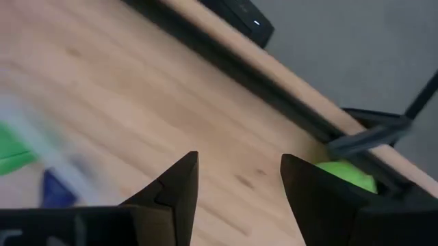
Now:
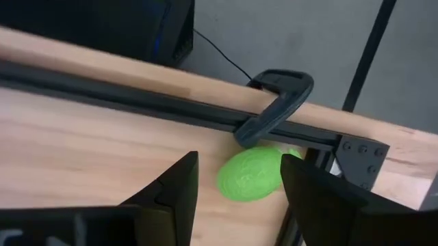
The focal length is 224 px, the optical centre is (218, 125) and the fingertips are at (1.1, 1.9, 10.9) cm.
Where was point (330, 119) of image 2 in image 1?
[402, 166]
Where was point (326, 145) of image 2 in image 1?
[395, 186]
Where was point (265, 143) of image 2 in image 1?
[346, 162]
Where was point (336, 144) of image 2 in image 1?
[405, 189]
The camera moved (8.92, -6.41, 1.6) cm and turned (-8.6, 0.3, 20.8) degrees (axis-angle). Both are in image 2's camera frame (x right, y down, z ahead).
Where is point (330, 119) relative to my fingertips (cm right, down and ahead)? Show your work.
Same point in image 1: (402, 166)
Lens distortion: small
Corrected for the turn = (402, 166) rotated by (8.6, -0.3, -20.8) degrees = (398, 65)
Parallax in x = 398 - 330 = 68 px
Pixels from centre = 398 - 218 = 180 px
Depth = (focal length * move right - pixels from centre * move ahead) / parallax = (224 * 8.92 - 180 * 1.6) / 68 = (1998.08 - 288) / 68 = 1710.08 / 68 = 25.1 cm
Right of the camera ~ 12.7 cm
Down from the camera ~ -0.7 cm
Offset = (right, down, depth) - fingertips = (12.7, -0.7, 25.1) - (1.1, 1.9, 10.9) = (11.6, -2.6, 14.2) cm
Would the fingertips close on that exact spot? no
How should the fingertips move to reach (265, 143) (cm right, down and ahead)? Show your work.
Same point in image 1: (346, 162)
Lens distortion: small
Corrected for the turn = (346, 162) rotated by (8.6, -0.3, -20.8) degrees = (343, 81)
Parallax in x = 343 - 265 = 78 px
Pixels from centre = 343 - 218 = 125 px
Depth = (focal length * move right - pixels from centre * move ahead) / parallax = (224 * 8.92 - 125 * 1.6) / 78 = (1998.08 - 200) / 78 = 1798.08 / 78 = 23.1 cm
Right of the camera = (x - centre x) * depth / focal length = (265 - 218) * 23.1 / 224 = 4.8 cm
Down from the camera = (y - centre y) * depth / focal length = (143 - 125) * 23.1 / 224 = 1.9 cm
Offset = (right, down, depth) - fingertips = (4.8, 1.9, 23.1) - (1.1, 1.9, 10.9) = (3.7, 0.0, 12.2) cm
Would the fingertips close on that exact spot? no
